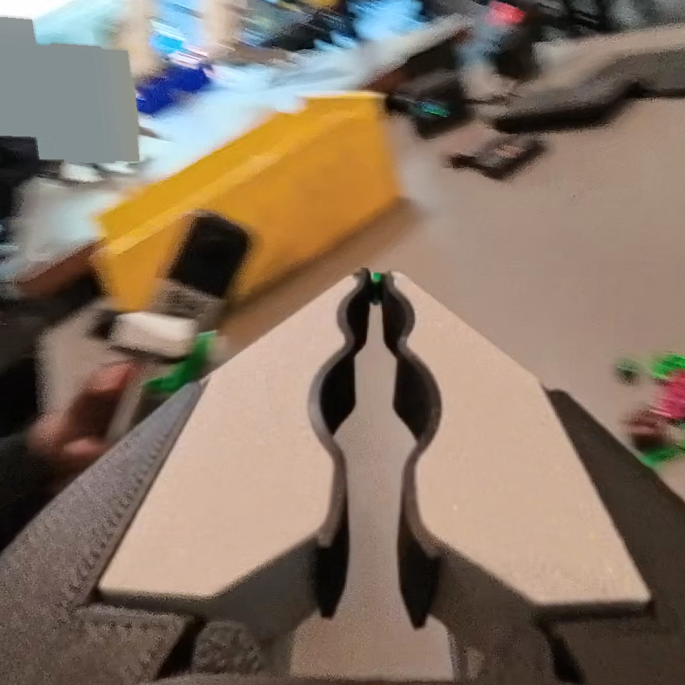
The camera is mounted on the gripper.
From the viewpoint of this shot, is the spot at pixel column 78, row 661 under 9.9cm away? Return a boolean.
true
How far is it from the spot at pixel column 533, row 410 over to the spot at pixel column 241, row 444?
Looks like 0.045m.
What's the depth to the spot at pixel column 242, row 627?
Close to 0.062m.
